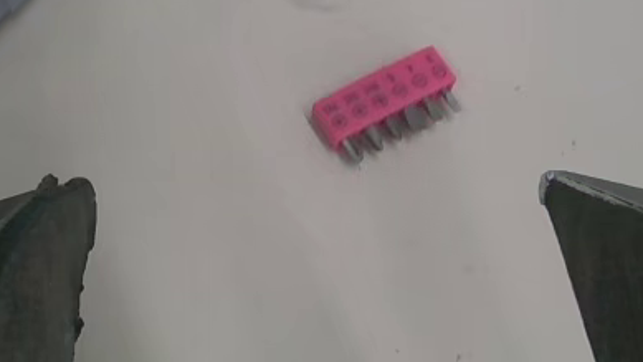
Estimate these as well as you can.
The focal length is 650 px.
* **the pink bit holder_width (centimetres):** 2
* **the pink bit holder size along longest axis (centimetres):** 5
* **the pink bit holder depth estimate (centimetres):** 20
